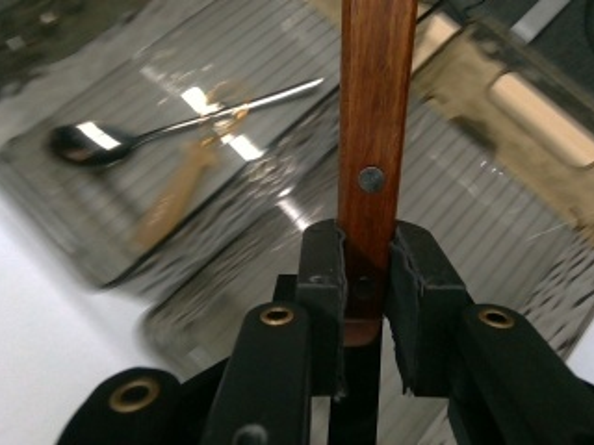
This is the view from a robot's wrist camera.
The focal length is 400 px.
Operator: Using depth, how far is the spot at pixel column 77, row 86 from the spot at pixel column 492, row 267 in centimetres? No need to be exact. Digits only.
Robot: 32
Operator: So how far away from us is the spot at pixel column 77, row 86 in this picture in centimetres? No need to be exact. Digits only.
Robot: 29
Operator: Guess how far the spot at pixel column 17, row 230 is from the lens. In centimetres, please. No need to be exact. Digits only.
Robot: 26
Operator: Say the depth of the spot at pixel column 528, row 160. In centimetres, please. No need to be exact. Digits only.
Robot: 28
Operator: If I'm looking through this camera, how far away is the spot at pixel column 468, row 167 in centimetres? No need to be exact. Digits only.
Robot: 29
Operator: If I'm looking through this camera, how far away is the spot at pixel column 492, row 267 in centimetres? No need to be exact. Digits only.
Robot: 27
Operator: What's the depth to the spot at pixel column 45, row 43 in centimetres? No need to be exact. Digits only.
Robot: 30
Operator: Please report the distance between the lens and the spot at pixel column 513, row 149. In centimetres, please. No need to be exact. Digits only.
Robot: 28
